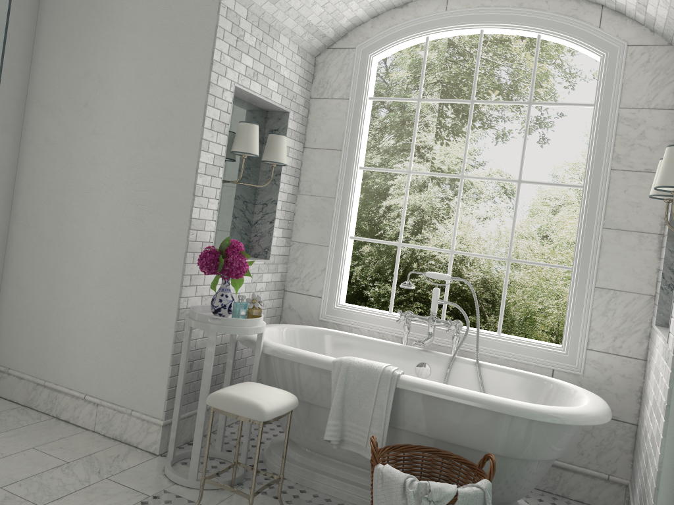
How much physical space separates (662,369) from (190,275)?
251cm

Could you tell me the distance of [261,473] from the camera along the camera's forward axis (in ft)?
9.92

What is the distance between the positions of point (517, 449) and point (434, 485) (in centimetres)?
69

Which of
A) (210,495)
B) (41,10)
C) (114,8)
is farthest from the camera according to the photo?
(41,10)

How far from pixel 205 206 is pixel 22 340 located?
1664mm

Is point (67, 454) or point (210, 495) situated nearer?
point (210, 495)

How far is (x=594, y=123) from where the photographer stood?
3.64 meters

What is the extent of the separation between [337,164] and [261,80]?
34.1 inches

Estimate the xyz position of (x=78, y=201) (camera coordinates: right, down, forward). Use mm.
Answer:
(-1679, -172, 3789)

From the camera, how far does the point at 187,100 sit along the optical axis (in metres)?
3.46

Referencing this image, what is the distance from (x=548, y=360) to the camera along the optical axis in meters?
3.67

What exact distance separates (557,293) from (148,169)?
666 centimetres

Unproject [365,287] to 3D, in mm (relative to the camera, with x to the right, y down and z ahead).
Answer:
(475, 981, 9681)

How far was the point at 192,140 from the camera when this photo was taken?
3431 mm

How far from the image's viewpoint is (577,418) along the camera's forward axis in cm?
269

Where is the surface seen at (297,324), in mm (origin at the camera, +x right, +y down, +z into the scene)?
(-297, 734, 4430)

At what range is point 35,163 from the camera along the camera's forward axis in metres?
3.98

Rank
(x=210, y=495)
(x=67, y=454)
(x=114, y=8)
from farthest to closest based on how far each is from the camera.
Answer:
(x=114, y=8) → (x=67, y=454) → (x=210, y=495)

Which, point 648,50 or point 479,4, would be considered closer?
point 648,50

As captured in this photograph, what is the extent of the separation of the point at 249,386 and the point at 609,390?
7.12 ft

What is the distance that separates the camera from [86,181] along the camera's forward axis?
3.77 meters

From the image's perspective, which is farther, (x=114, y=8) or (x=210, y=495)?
(x=114, y=8)

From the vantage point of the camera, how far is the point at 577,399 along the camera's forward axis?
3.14 metres
